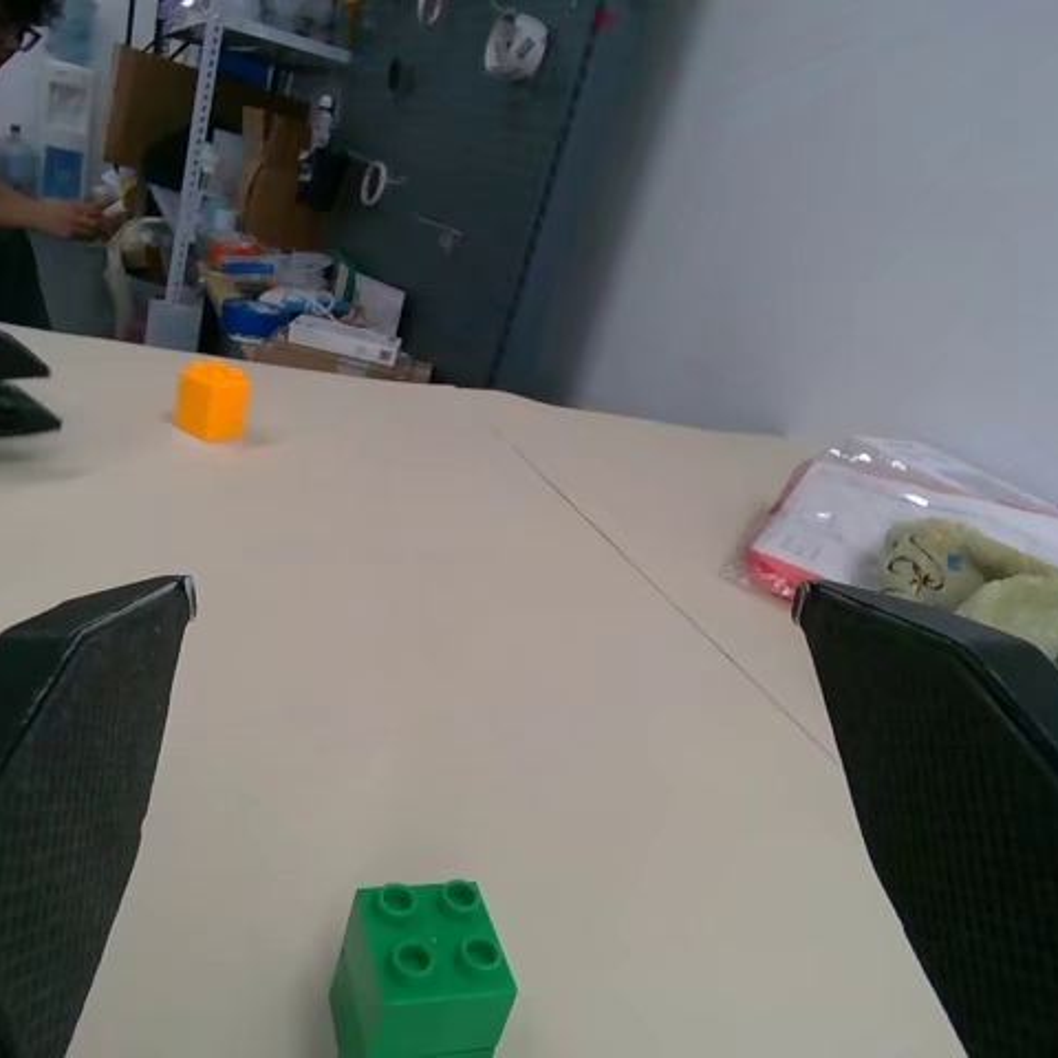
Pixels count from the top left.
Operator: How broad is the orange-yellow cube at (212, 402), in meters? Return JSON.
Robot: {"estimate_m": 0.041}
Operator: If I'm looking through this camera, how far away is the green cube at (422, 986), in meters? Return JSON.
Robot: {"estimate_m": 0.187}
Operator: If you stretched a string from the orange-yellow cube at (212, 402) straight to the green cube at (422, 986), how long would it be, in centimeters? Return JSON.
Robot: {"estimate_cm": 39.9}
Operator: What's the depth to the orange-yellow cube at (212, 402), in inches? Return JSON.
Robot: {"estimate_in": 20.5}
